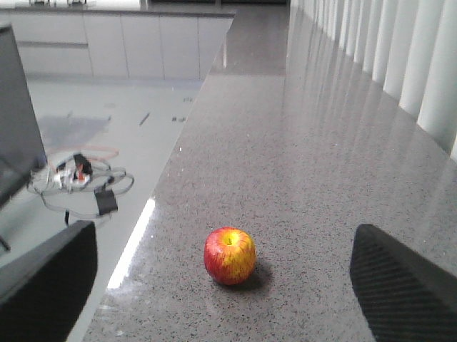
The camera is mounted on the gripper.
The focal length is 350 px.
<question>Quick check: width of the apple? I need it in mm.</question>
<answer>69 millimetres</answer>
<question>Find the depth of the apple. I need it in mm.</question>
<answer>458 millimetres</answer>
